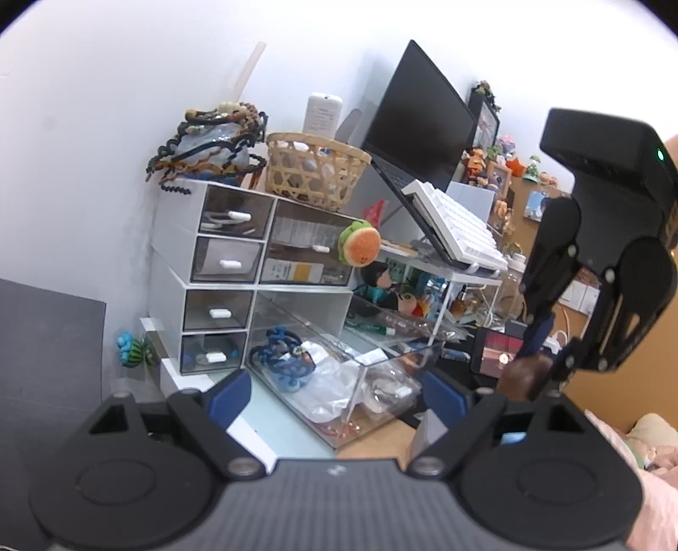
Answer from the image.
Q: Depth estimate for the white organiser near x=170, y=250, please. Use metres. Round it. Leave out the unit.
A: 0.28
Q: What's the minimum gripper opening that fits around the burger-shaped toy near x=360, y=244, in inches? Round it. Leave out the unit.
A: 2
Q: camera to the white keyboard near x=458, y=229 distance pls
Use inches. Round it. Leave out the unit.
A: 15
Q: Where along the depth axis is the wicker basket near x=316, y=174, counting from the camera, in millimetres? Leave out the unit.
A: 278
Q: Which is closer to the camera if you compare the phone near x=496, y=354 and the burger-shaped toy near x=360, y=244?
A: burger-shaped toy
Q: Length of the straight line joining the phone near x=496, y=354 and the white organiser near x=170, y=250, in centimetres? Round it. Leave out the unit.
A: 46
